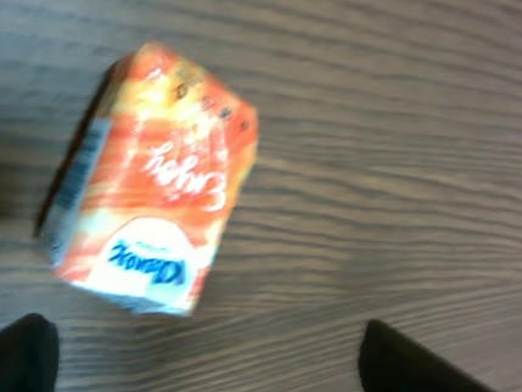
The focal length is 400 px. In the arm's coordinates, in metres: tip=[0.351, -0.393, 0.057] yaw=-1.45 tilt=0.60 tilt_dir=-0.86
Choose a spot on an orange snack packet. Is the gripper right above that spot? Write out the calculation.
Orange snack packet: pixel (164, 156)
Spot straight below the gripper: (146, 289)
Error right in the image ≈ 0.006 m
Error up in the image ≈ 0.043 m
Image right, in the arm's axes = (cos(yaw), sin(yaw)) = (cos(-1.45), sin(-1.45)) = (0.121, -0.993)
Image up, in the arm's axes = (-sin(yaw), cos(yaw)) = (0.993, 0.121)
Move = error right · image right + error up · image up = 0.006 · (0.121, -0.993) + 0.043 · (0.993, 0.121) = (0.043, -0.001) m
Target = tip + move = (0.351, -0.393) + (0.043, -0.001) = (0.394, -0.394) m
Length of the move = √(0.043² + (-0.001)²) = 0.043 m
Lined up (within 0.02 m)? 0.043 ≥ 0.02, so no
